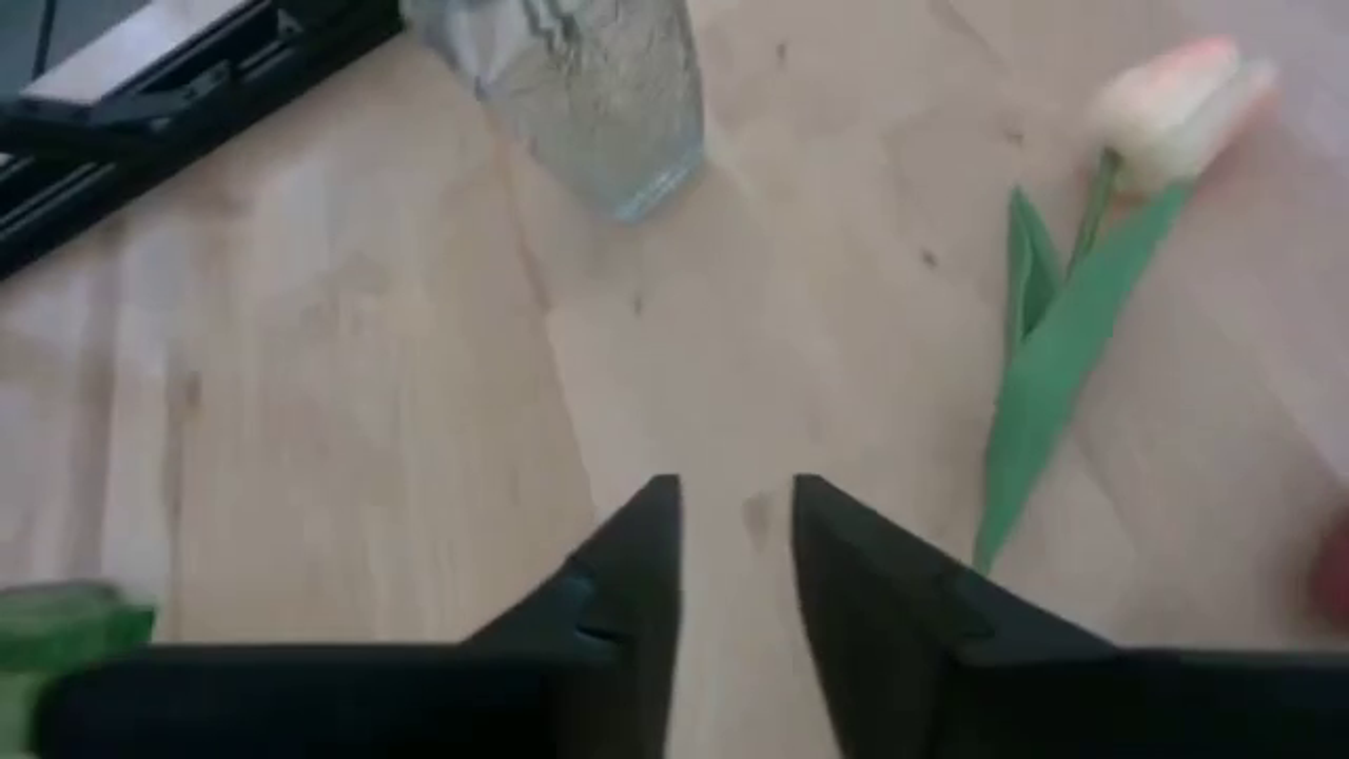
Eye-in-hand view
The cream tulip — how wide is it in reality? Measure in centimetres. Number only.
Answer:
3.3
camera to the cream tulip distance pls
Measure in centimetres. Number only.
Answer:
19.0
